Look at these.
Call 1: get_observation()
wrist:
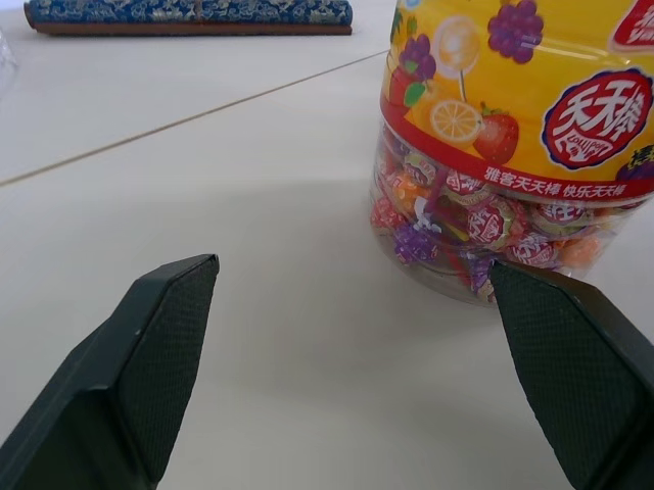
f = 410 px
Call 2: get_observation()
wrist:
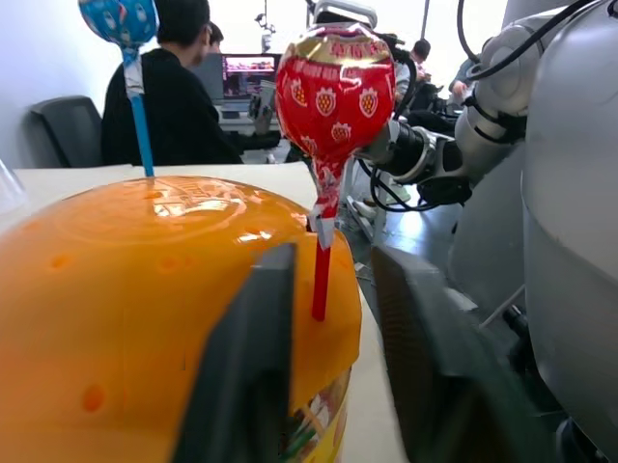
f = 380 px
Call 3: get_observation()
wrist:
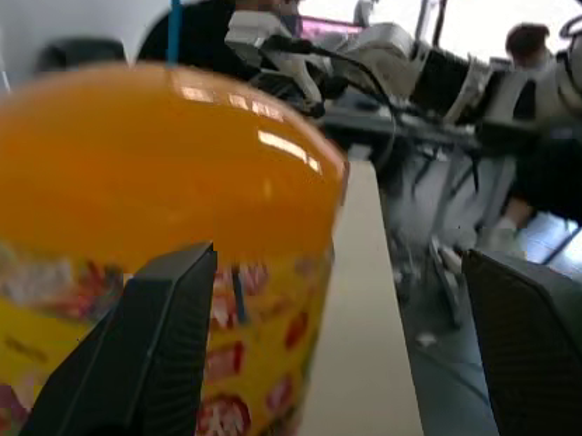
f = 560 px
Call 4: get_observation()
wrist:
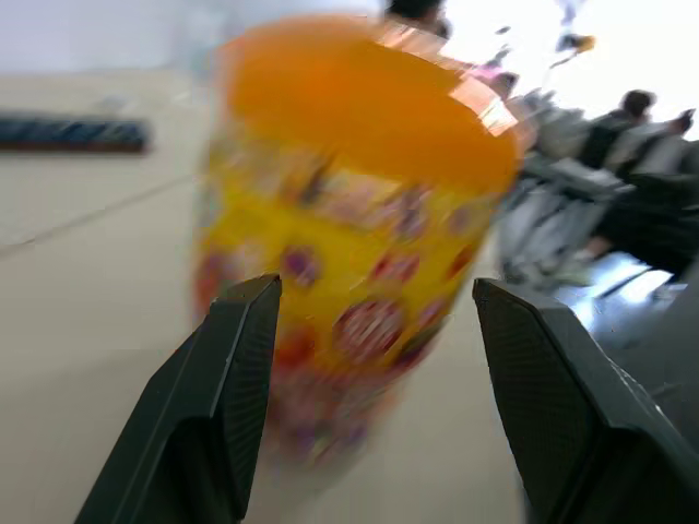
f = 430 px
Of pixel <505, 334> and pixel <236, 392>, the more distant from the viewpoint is pixel <505, 334>.
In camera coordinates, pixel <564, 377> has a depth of 6.4 cm.
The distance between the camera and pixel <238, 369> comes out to 6.7 cm.
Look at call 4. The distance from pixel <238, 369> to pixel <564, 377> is 5.0 cm.
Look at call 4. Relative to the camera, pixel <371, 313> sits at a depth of 13.8 cm.
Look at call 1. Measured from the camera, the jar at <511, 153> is 12.0 cm away.
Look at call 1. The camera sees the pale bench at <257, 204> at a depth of 20.0 cm.
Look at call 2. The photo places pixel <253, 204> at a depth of 15.4 cm.
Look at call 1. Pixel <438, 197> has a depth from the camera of 14.7 cm.
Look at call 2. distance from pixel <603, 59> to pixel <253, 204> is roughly 26.4 cm
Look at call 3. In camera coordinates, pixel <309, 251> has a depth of 17.0 cm.
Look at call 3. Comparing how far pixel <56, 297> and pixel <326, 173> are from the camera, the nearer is pixel <56, 297>.
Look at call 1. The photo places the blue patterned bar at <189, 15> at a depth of 35.1 cm.
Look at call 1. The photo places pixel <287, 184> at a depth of 21.4 cm.
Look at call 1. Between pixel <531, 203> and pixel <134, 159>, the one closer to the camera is pixel <531, 203>.
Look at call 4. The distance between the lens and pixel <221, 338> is 6.8 cm.
